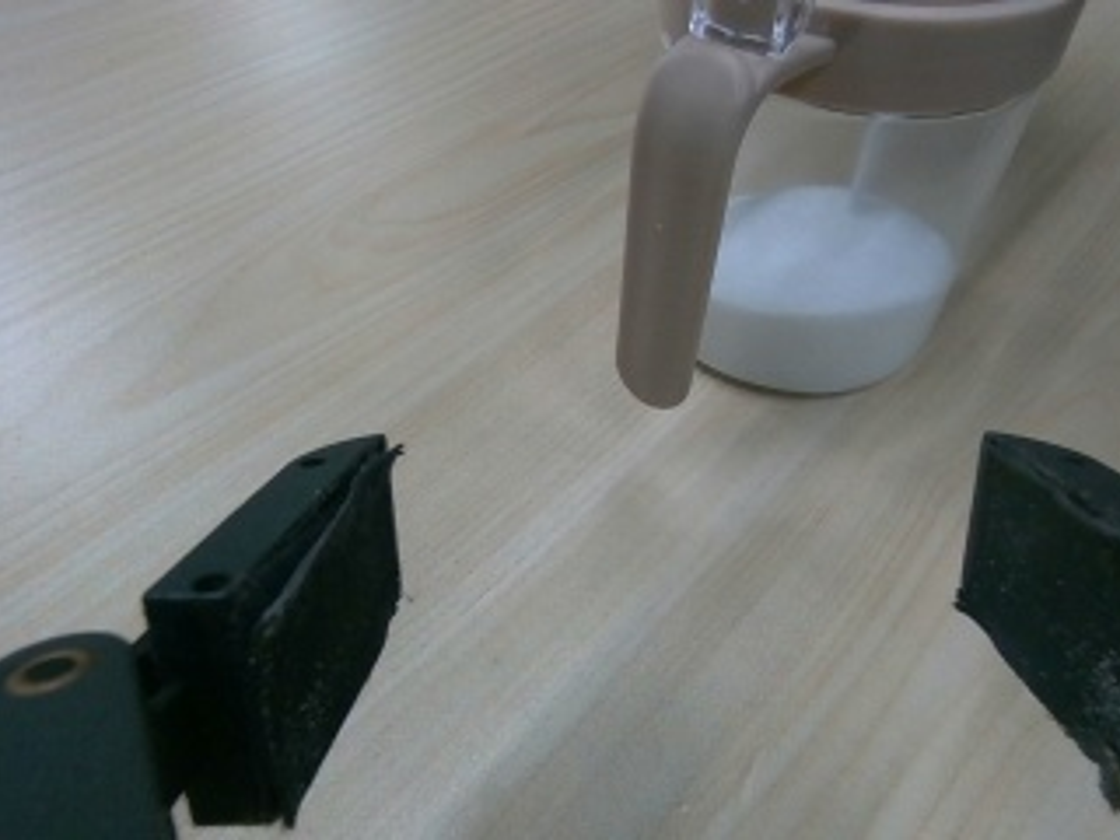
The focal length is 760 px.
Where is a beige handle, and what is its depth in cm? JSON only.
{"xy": [712, 82], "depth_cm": 11.6}
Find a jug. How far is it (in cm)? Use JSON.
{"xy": [827, 222], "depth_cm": 15.5}
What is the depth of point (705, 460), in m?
0.179
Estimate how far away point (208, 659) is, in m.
0.063
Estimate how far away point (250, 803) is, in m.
0.068
